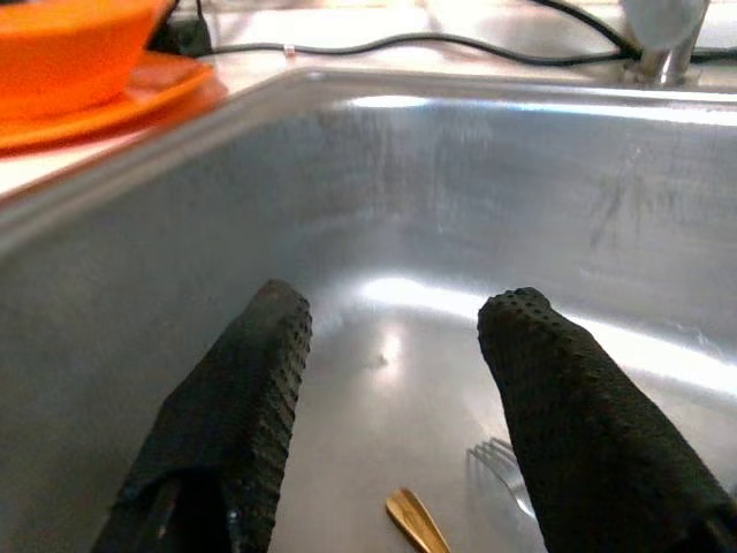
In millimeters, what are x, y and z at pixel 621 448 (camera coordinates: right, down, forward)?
(33, 23, 59)

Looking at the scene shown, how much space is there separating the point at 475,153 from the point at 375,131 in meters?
0.066

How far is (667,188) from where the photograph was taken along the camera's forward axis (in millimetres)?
263

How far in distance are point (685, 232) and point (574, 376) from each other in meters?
0.259

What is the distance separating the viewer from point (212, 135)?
0.871ft

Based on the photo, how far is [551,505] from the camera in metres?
0.070

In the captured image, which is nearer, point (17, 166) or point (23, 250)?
point (23, 250)

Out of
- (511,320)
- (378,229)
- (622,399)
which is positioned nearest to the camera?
(622,399)

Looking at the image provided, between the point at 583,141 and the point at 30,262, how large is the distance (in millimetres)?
286

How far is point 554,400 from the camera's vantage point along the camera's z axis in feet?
0.237

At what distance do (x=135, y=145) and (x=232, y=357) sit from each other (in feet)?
0.729

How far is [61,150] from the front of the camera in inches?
9.65

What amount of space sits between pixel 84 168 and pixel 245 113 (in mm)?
104

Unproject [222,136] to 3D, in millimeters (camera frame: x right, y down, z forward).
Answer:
(-84, -77, 267)

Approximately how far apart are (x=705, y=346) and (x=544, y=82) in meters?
0.202

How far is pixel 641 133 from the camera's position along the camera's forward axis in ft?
0.841

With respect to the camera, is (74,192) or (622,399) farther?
(74,192)

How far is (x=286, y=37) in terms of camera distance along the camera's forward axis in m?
0.414

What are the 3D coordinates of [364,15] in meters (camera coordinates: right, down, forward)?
(-0.002, -0.216, 0.388)

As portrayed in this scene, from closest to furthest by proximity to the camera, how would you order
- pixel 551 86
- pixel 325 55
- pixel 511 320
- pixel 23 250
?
pixel 511 320 < pixel 23 250 < pixel 551 86 < pixel 325 55

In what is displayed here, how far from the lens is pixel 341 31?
0.395 meters

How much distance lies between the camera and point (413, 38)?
0.368 meters
